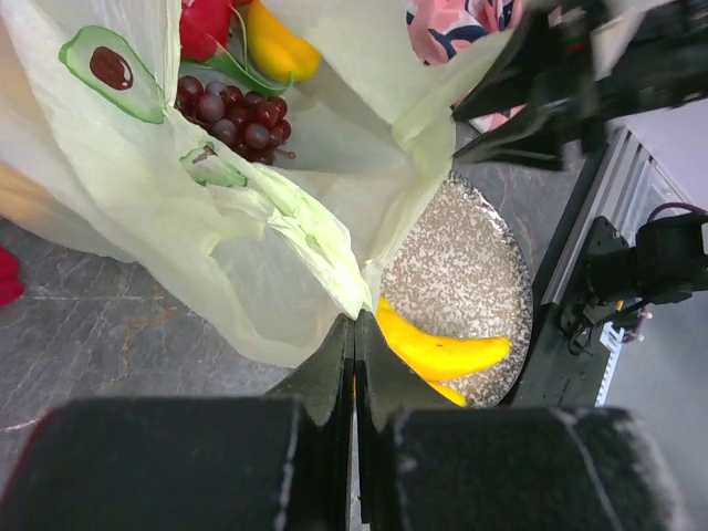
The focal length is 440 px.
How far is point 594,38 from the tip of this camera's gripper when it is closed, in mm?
186

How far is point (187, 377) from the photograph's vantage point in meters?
0.332

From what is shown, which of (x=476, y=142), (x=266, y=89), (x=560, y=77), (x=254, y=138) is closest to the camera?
(x=560, y=77)

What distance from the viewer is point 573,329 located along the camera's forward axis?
530 millimetres

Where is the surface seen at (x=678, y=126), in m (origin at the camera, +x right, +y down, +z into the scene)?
(0.500, -0.220, 0.673)

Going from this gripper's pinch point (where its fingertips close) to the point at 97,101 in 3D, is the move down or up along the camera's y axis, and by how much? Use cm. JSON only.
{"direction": "up", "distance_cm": 8.9}

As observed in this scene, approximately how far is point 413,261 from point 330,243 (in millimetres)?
312

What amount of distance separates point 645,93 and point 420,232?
0.248 m

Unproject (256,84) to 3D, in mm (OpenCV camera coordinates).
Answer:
(-93, -163, 386)

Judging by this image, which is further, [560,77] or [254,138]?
[254,138]

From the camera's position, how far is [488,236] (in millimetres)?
495

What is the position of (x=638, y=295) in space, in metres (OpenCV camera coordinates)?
(0.332, 0.035, 0.513)

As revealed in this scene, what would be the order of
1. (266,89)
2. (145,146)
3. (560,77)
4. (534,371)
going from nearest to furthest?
(145,146) → (560,77) → (266,89) → (534,371)

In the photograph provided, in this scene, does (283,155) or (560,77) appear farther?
(283,155)

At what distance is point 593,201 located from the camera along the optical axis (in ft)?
2.042

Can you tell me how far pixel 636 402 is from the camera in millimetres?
564

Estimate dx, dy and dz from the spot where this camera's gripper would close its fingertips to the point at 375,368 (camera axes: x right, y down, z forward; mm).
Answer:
(5, 4, -54)

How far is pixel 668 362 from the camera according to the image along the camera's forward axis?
0.617 m

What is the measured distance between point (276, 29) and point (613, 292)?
19.02 inches

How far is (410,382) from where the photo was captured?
0.089 metres

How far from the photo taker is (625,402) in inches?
21.85

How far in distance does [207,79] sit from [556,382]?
0.492 metres

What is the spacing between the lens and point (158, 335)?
0.330 m

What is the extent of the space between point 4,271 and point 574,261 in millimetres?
590

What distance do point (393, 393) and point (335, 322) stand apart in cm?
5.4

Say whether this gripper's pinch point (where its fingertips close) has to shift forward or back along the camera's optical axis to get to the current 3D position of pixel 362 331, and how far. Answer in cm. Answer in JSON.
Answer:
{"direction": "back", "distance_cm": 2.5}

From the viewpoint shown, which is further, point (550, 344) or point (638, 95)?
point (550, 344)
